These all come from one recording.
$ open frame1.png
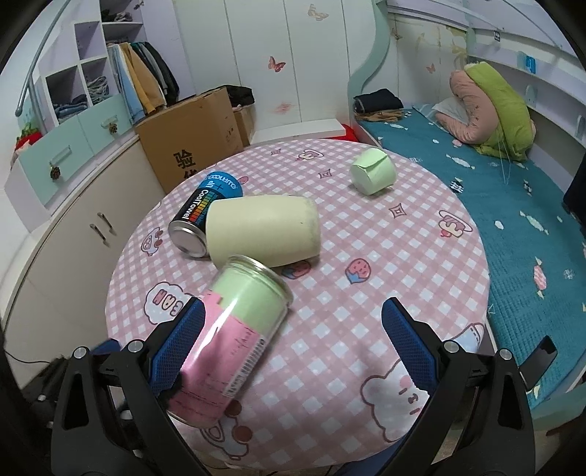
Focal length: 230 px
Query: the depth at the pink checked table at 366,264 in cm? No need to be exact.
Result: 23cm
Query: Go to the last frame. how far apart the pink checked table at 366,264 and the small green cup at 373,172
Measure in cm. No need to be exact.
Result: 13cm
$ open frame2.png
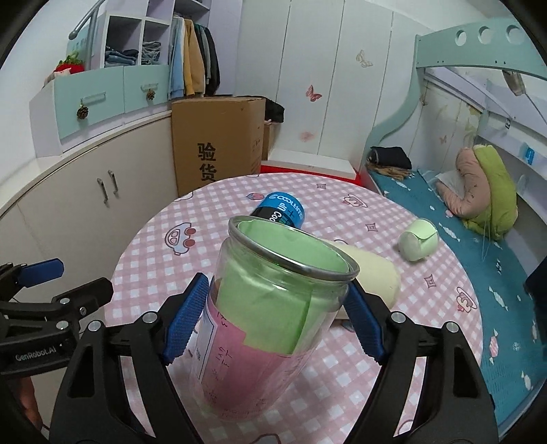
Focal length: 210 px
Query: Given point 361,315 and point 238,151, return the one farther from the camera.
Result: point 238,151
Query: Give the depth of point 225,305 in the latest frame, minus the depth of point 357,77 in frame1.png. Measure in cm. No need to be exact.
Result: -121cm
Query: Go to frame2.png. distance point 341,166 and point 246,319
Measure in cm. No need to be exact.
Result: 156cm
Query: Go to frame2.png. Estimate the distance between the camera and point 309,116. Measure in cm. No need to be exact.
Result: 149cm
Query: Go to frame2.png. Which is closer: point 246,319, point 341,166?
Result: point 246,319
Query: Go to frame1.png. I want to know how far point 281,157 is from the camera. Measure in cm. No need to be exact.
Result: 45cm
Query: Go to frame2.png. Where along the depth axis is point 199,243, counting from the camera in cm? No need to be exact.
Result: 28cm
